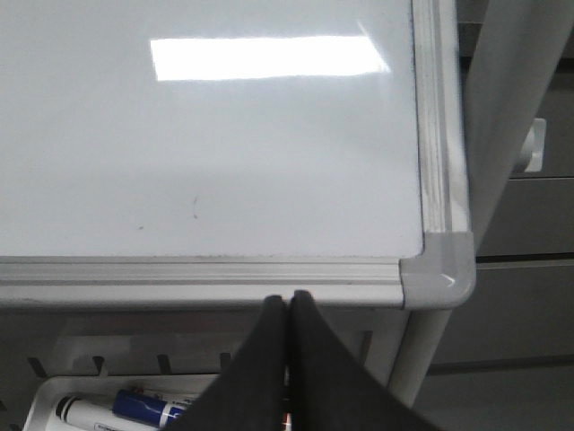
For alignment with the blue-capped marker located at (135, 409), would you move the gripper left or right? I'd say left.
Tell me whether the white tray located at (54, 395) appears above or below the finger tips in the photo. The white tray located at (54, 395) appears below the finger tips in the photo.
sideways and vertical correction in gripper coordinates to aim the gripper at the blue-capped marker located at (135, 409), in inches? The gripper should go 4.0 inches to the left and 6.2 inches down.
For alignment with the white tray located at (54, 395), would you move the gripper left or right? I'd say left.
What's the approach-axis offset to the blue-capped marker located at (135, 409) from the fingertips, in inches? 5.1 inches along the approach axis.
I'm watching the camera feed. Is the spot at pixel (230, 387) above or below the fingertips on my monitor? The spot at pixel (230, 387) appears below the fingertips in the picture.
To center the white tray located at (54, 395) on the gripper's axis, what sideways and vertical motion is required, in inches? In the tool frame, pointing the fingers straight at the white tray located at (54, 395) calls for a shift of 6.3 inches to the left and 6.1 inches down.
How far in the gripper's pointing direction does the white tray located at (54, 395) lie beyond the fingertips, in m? The white tray located at (54, 395): 0.141 meters.
